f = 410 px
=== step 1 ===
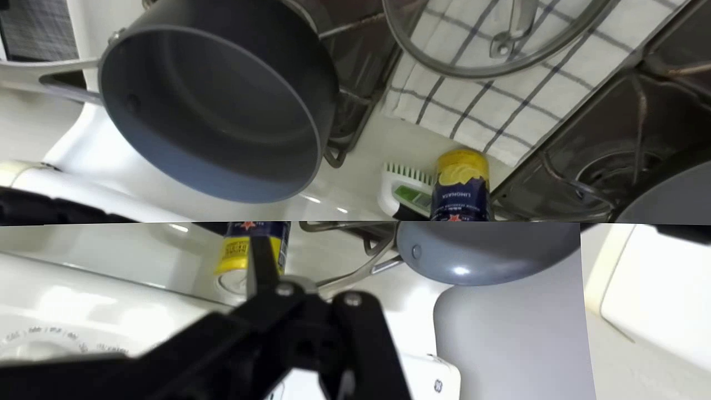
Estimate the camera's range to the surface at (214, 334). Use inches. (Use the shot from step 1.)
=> 3.7
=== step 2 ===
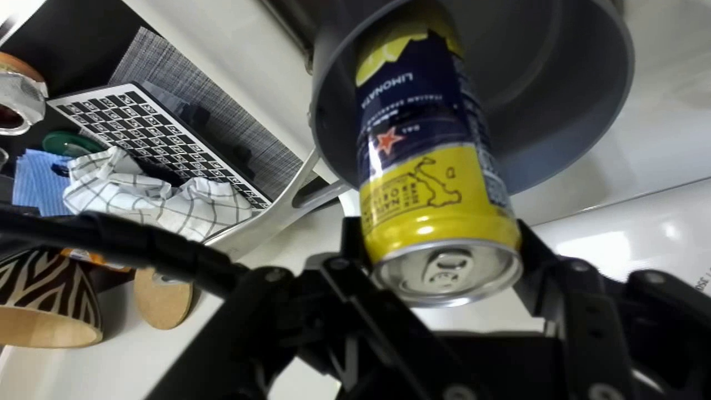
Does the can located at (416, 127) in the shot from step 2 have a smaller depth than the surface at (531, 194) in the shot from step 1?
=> Yes.
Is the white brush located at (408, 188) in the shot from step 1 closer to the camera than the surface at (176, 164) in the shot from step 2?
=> Yes.
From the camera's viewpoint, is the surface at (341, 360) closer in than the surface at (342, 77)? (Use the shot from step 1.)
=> Yes.
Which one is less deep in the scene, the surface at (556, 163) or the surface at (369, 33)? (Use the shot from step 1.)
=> surface at (369, 33)
